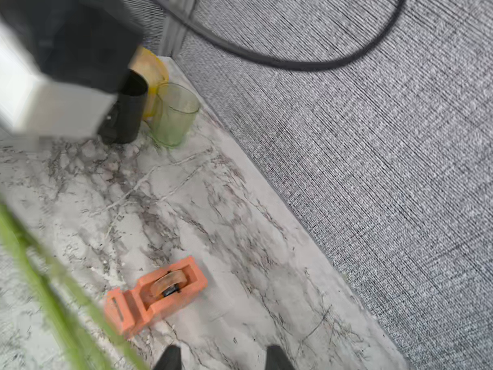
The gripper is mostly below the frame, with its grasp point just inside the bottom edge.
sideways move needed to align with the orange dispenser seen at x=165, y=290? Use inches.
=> 2.9 to the left
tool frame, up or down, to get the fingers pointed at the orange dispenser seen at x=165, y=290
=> down
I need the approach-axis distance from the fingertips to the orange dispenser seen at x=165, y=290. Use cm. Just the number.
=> 18.6
